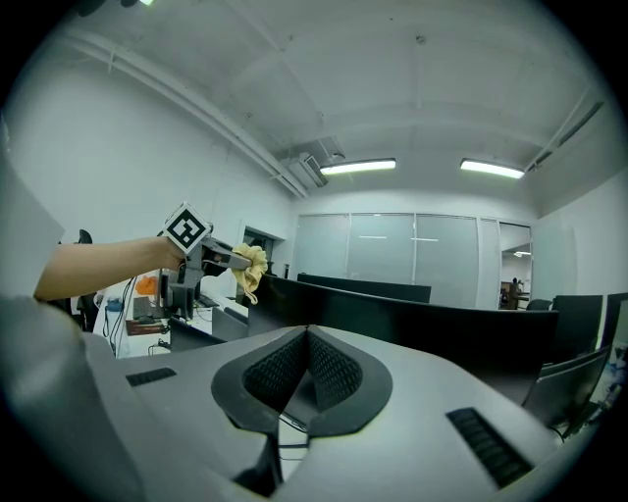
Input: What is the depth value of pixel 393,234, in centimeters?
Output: Somewhere near 239.5 centimeters.
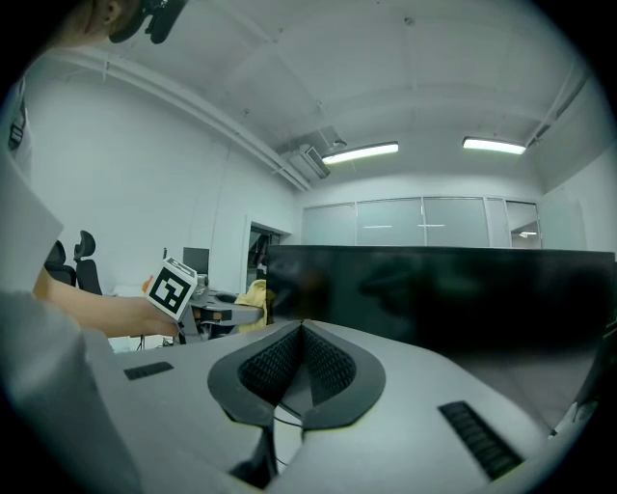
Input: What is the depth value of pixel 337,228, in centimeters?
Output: Somewhere near 278.8 centimeters.
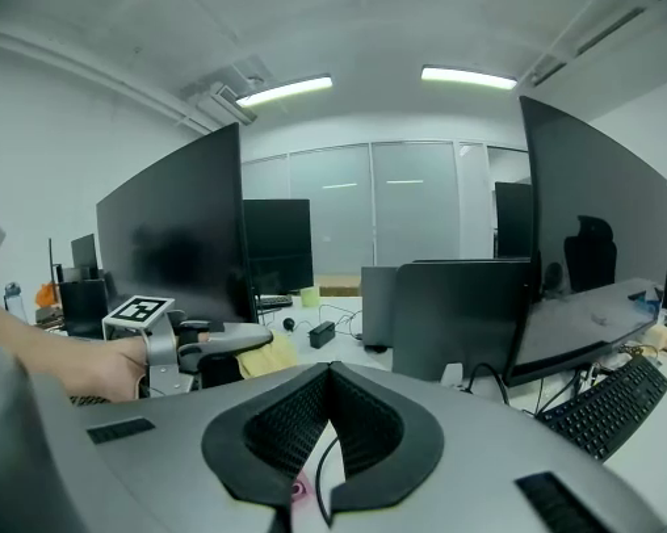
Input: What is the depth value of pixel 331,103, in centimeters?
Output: Somewhere near 241.0 centimeters.
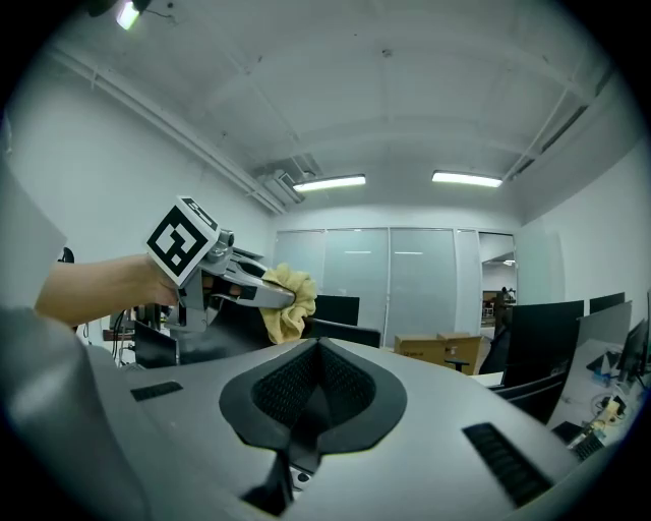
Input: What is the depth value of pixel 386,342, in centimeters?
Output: Somewhere near 228.5 centimeters.
